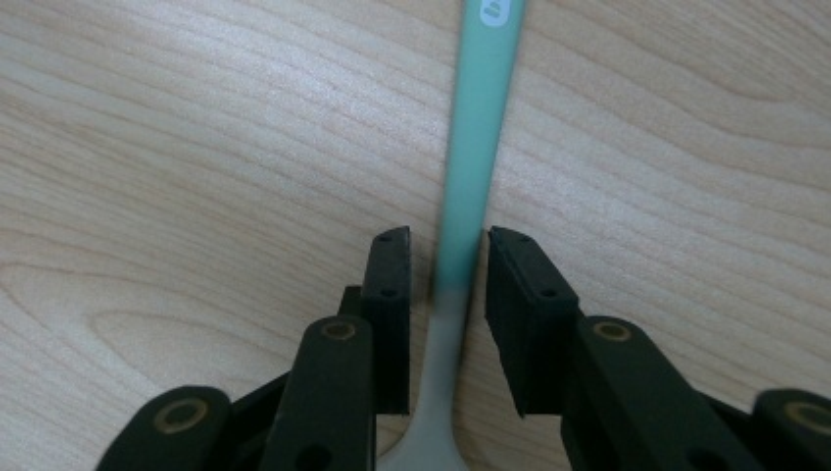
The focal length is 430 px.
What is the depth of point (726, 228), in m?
0.12
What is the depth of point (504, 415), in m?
0.12
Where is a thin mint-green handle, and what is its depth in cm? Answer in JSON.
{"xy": [488, 42], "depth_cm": 10.6}
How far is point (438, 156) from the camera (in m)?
0.11
